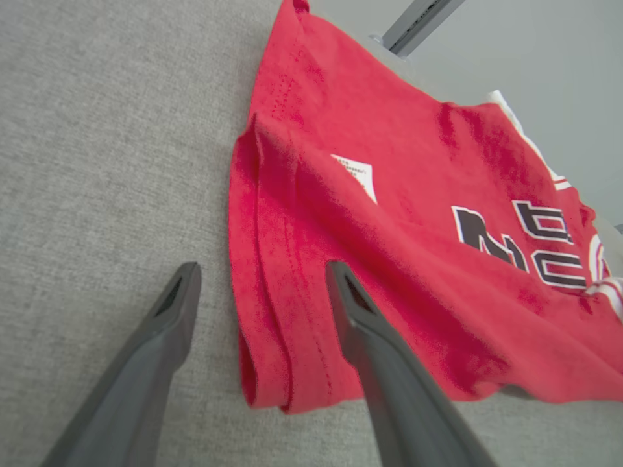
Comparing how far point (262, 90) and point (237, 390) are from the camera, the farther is point (262, 90).
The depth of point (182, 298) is 8.2cm.
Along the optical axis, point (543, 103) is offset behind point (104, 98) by 60.4cm.
